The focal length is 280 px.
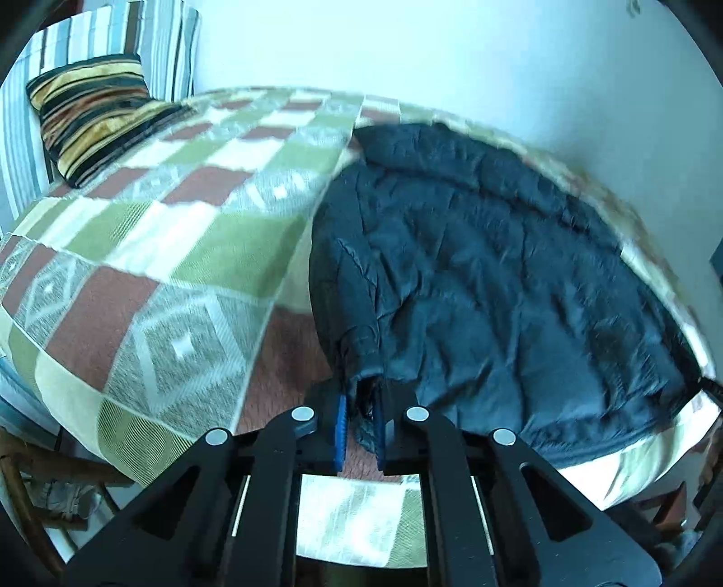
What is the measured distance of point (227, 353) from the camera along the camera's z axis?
16.2 cm

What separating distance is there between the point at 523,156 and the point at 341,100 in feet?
1.742

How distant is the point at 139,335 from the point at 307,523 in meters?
0.165

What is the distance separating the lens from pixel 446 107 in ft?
2.474

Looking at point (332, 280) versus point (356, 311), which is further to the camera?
point (332, 280)

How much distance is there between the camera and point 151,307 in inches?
6.60

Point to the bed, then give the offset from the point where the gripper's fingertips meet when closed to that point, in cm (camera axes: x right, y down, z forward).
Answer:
(190, 253), offset (-15.4, -6.9, 8.3)

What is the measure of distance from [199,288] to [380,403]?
0.569 ft

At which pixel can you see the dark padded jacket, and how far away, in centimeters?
(488, 280), 21.1 centimeters

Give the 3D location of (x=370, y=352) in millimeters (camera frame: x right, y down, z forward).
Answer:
(3, 25, 114)

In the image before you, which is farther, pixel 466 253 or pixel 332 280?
pixel 466 253

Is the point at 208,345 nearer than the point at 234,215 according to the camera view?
Yes

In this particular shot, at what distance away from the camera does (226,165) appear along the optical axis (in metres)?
0.338

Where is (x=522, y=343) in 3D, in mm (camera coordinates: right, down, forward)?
(111, 36, 171)

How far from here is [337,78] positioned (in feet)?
2.395

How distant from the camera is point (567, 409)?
135 mm

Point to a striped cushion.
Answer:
(91, 109)

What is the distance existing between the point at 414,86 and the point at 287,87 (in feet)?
1.387

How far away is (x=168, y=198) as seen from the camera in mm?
268

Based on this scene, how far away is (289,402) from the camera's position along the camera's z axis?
15.1 centimetres
